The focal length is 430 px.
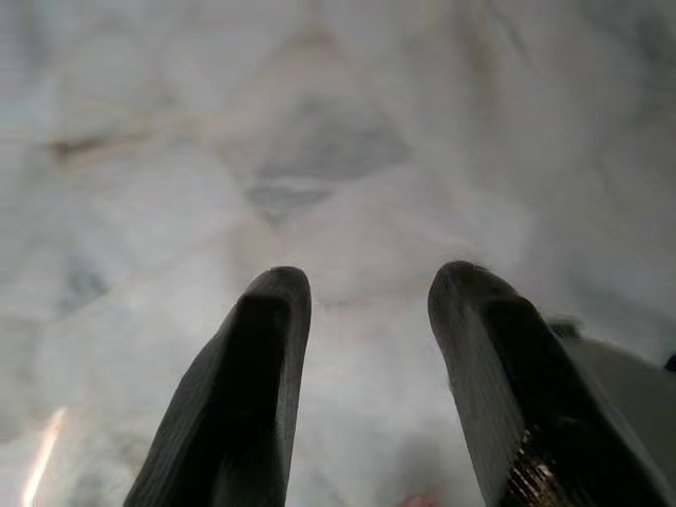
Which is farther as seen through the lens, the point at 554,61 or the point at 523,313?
the point at 554,61

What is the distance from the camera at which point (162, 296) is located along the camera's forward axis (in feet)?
2.59

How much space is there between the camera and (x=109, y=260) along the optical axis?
0.81 m

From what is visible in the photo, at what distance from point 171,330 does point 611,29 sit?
99.9 centimetres

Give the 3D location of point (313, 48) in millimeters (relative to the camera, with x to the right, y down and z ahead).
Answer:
(-51, -371, 775)

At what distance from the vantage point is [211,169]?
0.78 m

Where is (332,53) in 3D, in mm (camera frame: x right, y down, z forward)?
(-16, -361, 774)

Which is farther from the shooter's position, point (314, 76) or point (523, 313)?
point (314, 76)

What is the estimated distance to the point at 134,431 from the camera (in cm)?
80.4

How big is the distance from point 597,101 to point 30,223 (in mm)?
1122

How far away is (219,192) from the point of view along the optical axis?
0.78 m

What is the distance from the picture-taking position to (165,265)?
0.79 m

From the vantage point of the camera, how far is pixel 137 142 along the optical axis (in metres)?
0.80

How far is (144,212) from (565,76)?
83.3cm

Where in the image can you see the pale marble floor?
(316, 137)

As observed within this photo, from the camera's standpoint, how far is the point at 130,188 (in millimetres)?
799

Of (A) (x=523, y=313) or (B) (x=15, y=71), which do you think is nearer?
(A) (x=523, y=313)

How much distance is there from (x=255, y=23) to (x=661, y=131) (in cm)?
79.0
